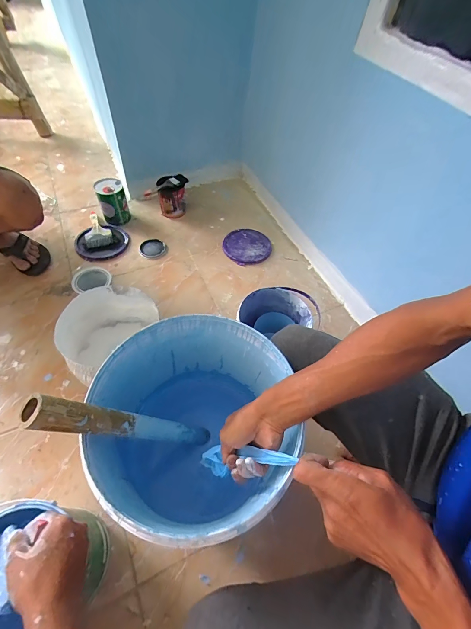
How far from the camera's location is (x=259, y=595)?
0.398 m

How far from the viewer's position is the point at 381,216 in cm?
80.6

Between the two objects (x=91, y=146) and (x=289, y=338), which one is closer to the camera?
(x=289, y=338)

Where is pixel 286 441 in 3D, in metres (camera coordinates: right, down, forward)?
(0.077, 0.189, 0.438)

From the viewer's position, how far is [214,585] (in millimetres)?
580

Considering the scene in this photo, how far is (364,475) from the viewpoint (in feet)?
0.971

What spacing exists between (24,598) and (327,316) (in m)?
0.892

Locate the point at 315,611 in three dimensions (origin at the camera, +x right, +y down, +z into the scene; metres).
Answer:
(0.104, 0.385, 0.380)

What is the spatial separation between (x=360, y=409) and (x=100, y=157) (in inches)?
61.60

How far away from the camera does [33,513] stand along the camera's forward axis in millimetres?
471

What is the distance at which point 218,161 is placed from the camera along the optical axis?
1.233m

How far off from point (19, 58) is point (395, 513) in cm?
289.8

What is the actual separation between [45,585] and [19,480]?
16.59 inches

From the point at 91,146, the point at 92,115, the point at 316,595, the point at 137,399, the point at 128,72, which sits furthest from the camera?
the point at 92,115

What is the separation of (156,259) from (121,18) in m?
0.632

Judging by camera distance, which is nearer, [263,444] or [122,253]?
[263,444]

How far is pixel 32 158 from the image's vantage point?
1.382 m

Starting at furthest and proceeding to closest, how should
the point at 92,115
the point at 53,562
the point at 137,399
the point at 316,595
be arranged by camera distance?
1. the point at 92,115
2. the point at 137,399
3. the point at 316,595
4. the point at 53,562

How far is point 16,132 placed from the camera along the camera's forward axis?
4.965 feet

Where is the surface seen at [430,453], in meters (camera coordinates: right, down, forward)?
(0.296, 0.211, 0.445)

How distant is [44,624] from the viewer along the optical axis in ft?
0.995

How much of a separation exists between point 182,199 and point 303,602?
115.3cm

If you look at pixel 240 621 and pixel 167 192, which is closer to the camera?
pixel 240 621
